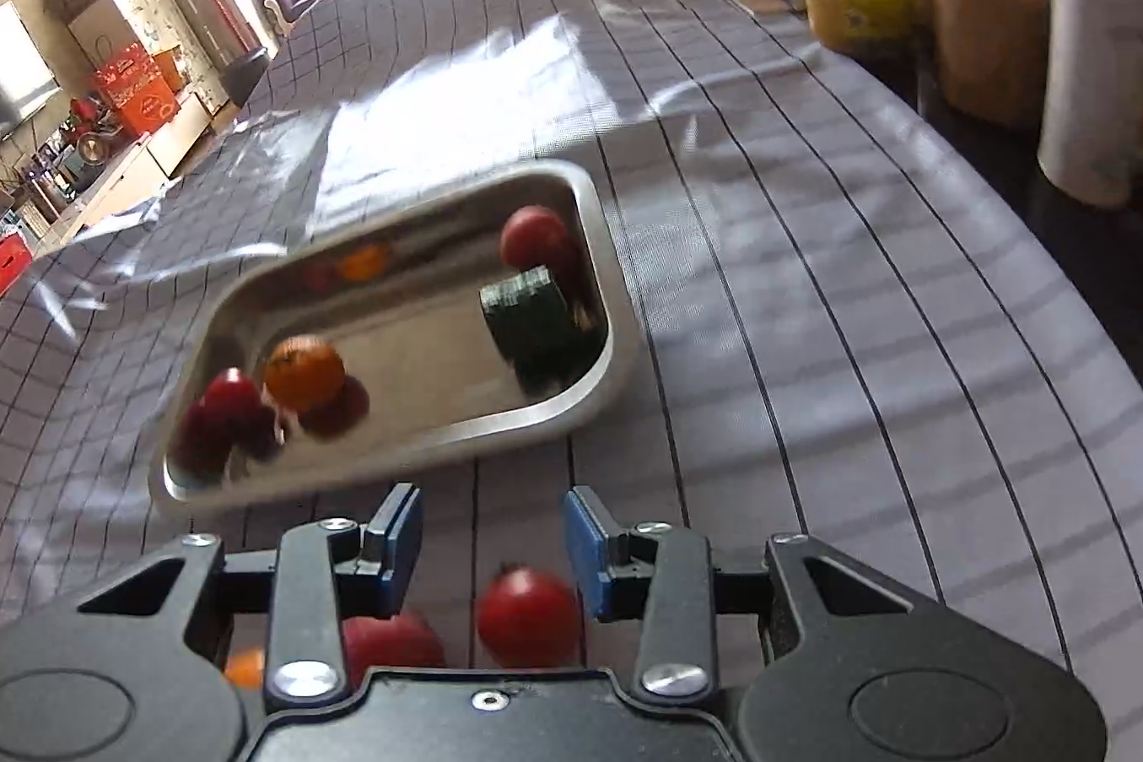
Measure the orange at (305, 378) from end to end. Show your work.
True size ≈ 3.8 cm
Opposite edges: (286, 339), (319, 405)
Size in the image = √((319 - 286)² + (405 - 339)²) = 74 px
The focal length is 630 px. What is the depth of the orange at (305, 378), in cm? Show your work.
Depth = focal length × true size / size in the image = 630 × 3.8 / 74 = 32.4 cm
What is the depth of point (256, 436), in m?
0.326
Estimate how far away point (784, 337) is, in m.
0.246
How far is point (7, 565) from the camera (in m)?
0.337
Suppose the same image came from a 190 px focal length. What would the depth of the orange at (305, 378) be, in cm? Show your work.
Depth = focal length × true size / size in the image = 190 × 3.8 / 74 = 9.8 cm
